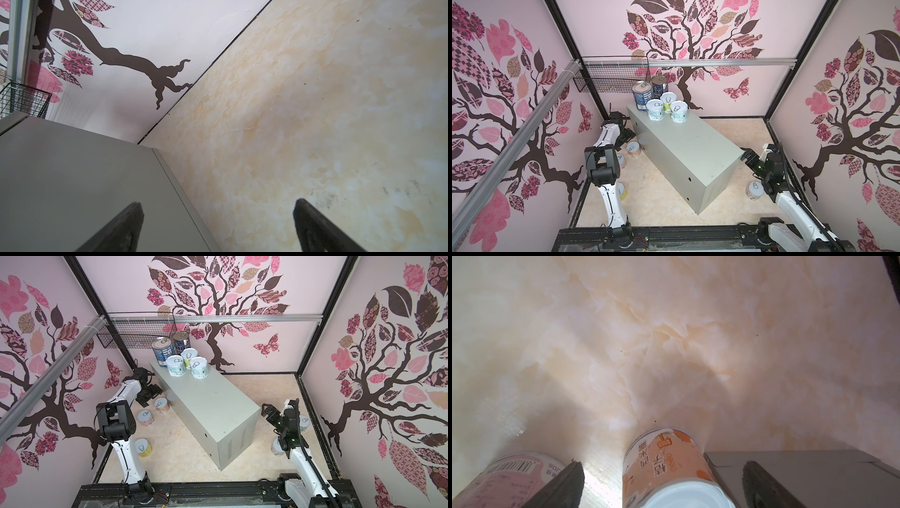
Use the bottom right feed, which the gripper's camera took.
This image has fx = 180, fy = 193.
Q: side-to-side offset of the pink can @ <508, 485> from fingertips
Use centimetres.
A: left 9.7 centimetres
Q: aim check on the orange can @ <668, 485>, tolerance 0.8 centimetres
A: nope
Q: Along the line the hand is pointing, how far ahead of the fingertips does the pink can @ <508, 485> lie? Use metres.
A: 0.011 metres
